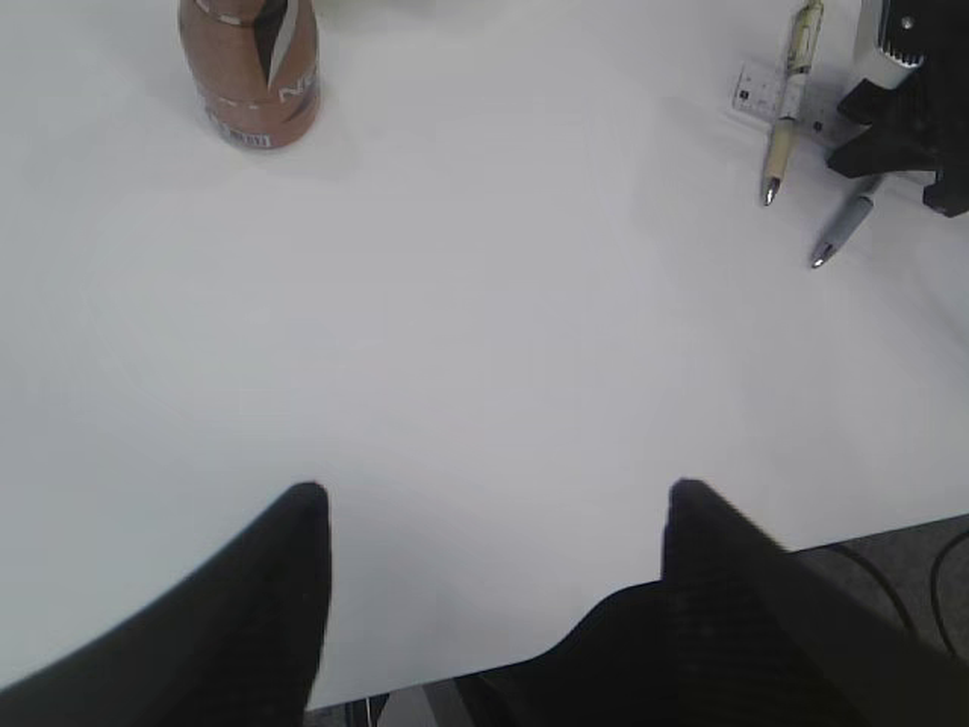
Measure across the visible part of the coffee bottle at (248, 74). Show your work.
Physical span ≈ 5.3 cm
Edge pixels: (193, 74), (318, 74)
Span in pixels = 318 - 193 = 125 px
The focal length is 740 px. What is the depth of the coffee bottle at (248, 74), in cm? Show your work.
Distance from the camera = focal length · physical span / span in pixels = 740 · 5.3 / 125 = 31.4 cm
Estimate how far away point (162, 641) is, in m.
0.075
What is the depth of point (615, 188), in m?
0.435
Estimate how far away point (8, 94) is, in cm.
36.6
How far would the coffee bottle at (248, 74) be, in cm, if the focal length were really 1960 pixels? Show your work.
Distance from the camera = focal length · physical span / span in pixels = 1960 · 5.3 / 125 = 83.1 cm
